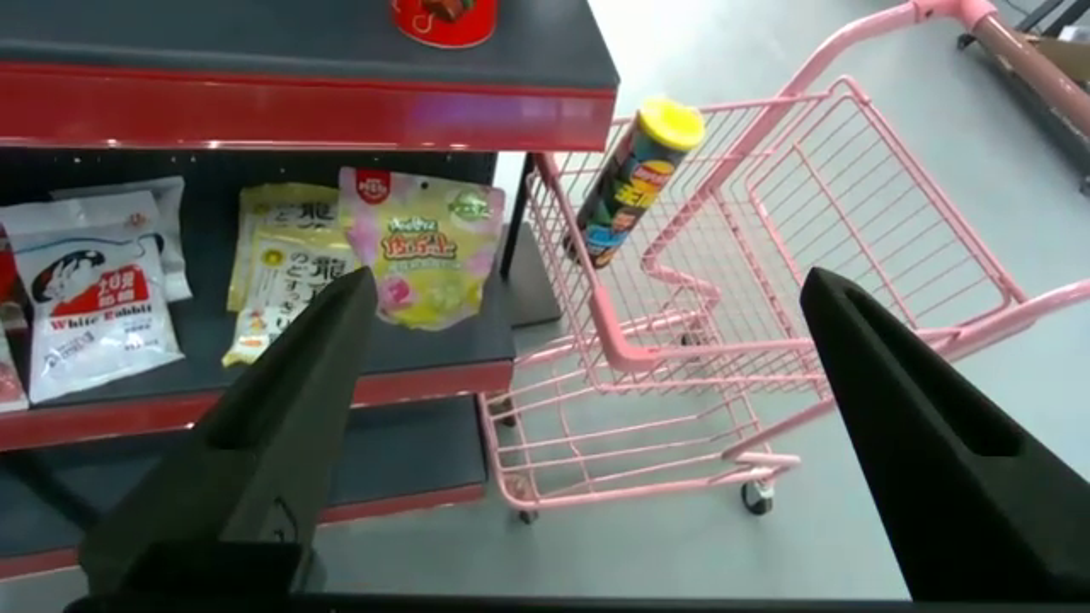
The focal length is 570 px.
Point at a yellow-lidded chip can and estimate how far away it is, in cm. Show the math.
Position in the image: (631, 171)
Endpoints: (610, 161), (657, 197)
Span in pixels = sqrt((657 - 610)**2 + (197 - 161)**2) = 59 px
Real span ~ 6.1 cm
Depth = focal length * real span / span in pixels = 570 * 6.1 / 59 = 58.9 cm
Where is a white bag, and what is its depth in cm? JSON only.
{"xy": [94, 292], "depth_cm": 59.5}
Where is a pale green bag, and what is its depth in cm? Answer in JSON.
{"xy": [418, 247], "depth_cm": 60.4}
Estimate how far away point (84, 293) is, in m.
0.592
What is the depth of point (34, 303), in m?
0.579
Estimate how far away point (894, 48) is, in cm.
245.6
